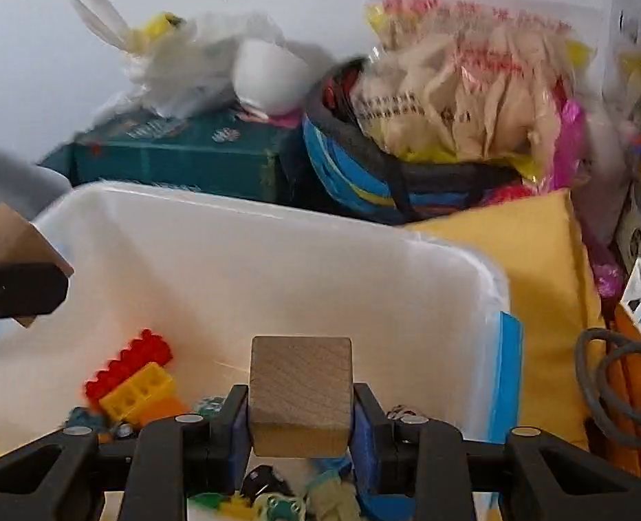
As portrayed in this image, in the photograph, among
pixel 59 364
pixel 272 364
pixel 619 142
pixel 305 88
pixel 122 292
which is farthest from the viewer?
pixel 305 88

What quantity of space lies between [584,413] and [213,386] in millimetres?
263

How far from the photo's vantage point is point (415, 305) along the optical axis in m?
0.283

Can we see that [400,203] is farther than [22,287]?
Yes

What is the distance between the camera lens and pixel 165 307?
353mm

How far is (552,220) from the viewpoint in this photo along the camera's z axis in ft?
1.150

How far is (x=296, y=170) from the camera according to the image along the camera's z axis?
523 mm

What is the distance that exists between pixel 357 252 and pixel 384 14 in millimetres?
386

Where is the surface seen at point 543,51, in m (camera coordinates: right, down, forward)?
(0.216, -0.201, 0.434)

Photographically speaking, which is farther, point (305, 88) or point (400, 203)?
point (305, 88)

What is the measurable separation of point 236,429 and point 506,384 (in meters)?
0.123

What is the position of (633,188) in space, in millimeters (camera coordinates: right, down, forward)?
(358, -84, 506)

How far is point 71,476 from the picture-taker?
0.067 meters

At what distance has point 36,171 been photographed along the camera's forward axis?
84.4cm

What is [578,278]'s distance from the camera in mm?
343

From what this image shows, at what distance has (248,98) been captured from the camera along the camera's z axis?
1.815 feet

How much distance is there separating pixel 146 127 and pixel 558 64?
17.78 inches

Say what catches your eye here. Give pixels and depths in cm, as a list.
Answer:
- white translucent plastic bin [278,236]: 28.7 cm
